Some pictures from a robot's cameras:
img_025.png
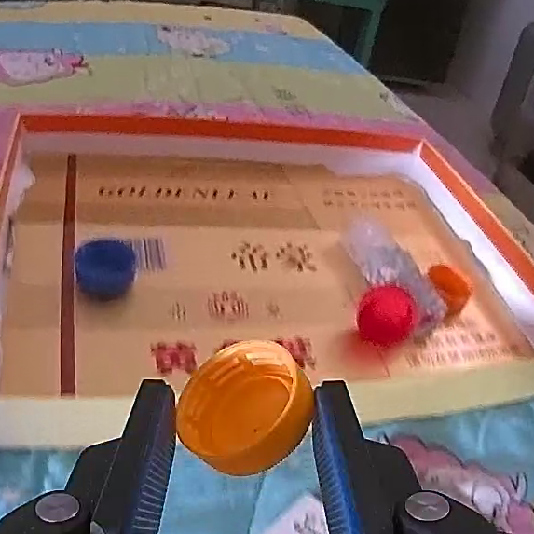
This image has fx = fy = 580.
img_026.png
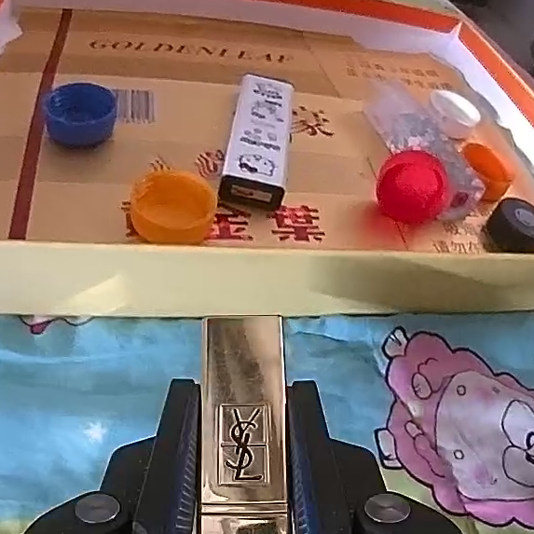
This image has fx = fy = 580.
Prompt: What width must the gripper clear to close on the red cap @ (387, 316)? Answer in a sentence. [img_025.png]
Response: Measured across, the red cap @ (387, 316) comes to 0.033 m.

